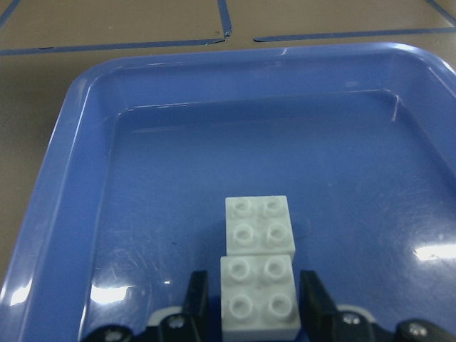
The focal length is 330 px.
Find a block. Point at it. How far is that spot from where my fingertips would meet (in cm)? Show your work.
Where the fingertips would meet: pixel (254, 292), depth ≈ 16.0 cm
Block: pixel (260, 311), depth ≈ 13.4 cm
Forward = object depth - fingertip depth = 13.4 - 16.0 = -2.6 cm
Right of the fingertips ≈ 0.1 cm
Down from the fingertips ≈ -0.2 cm
Total distance = √(forward² + right² + down²) = √((-2.6)² + 0.1² + (-0.2)²) = 2.6 cm
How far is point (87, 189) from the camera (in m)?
0.190
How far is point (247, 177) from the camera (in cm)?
20.8
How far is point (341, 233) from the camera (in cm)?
18.1
